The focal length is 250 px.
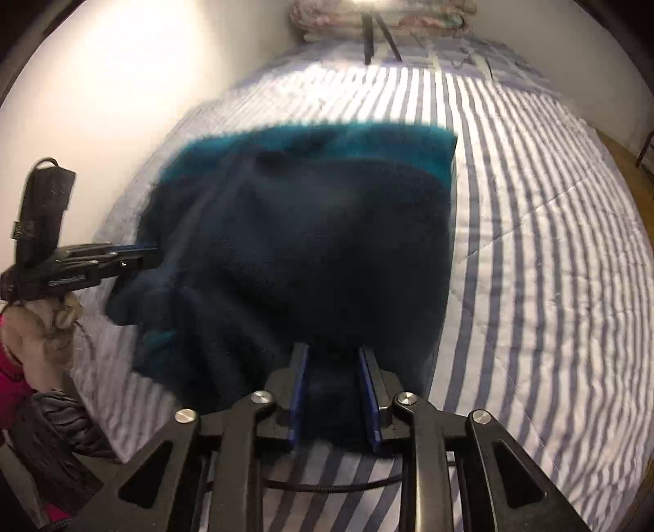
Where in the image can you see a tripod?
(368, 39)

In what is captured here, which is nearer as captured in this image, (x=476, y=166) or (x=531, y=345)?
(x=531, y=345)

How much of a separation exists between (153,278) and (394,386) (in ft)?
0.550

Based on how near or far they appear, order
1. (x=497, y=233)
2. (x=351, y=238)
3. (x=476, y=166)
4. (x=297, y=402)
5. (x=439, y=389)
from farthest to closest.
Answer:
1. (x=476, y=166)
2. (x=497, y=233)
3. (x=439, y=389)
4. (x=351, y=238)
5. (x=297, y=402)

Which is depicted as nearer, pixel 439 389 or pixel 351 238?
pixel 351 238

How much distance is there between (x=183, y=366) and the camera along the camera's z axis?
0.132 m

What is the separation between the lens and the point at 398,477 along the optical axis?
112mm

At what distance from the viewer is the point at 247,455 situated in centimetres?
5.1

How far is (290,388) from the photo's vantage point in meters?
0.082

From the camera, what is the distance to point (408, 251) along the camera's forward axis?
11.2 centimetres

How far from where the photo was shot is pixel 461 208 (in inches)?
7.58

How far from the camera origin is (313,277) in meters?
0.117

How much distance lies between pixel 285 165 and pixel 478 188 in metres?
0.177

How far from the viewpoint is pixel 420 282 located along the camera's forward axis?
113 mm

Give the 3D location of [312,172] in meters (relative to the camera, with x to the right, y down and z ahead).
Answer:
(-0.009, -0.063, 0.134)

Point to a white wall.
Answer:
(122, 82)

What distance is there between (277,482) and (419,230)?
17.4 cm

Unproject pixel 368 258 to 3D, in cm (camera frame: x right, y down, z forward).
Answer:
(1.8, -1.1, 11.3)

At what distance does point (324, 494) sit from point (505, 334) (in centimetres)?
15.7
